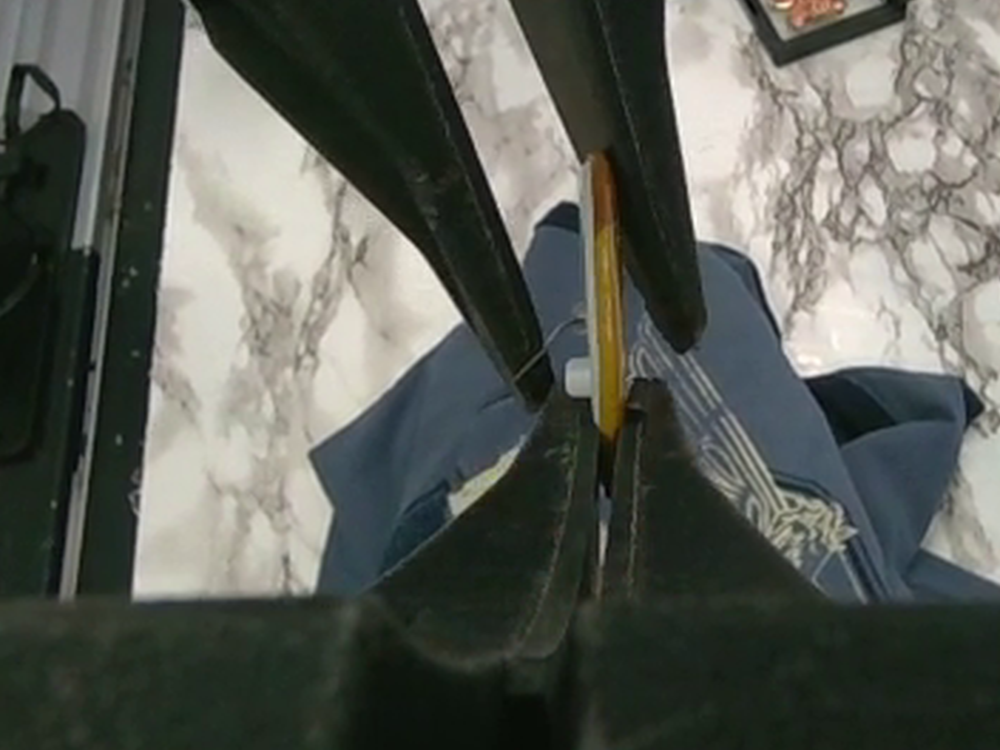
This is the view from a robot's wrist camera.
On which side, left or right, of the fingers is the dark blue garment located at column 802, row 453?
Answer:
right
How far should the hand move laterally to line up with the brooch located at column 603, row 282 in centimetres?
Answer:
left: 0.1
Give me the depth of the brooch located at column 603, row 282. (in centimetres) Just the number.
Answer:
13.3
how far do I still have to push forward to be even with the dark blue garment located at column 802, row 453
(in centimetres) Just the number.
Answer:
9.6
